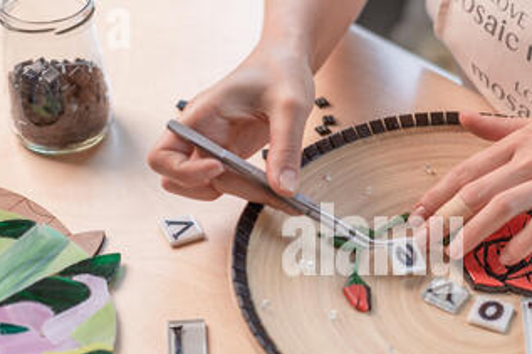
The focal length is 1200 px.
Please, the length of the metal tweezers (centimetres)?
15.7
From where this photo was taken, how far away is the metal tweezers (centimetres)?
75.4
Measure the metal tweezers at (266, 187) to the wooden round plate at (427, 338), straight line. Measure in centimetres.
14.0
